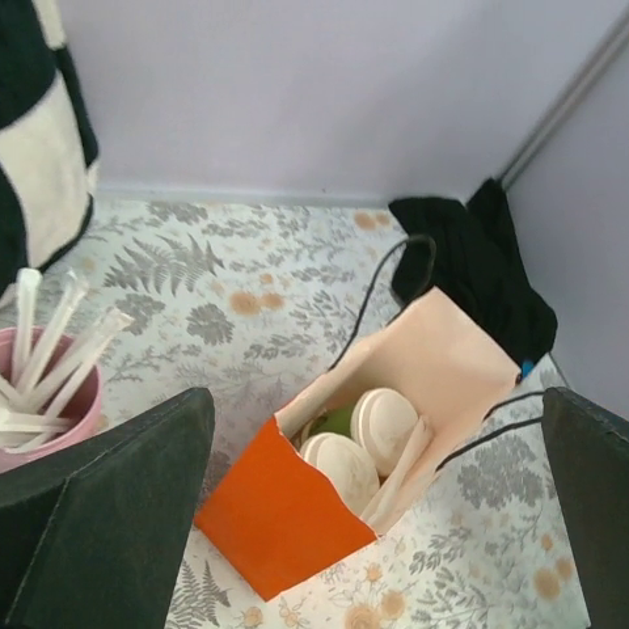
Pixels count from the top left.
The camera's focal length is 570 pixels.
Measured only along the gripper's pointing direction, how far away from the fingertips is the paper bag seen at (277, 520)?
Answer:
3.2 inches
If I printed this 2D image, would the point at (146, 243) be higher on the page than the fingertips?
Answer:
Yes
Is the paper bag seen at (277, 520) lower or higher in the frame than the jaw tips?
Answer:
Lower
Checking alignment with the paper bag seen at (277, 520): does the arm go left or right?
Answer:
Left
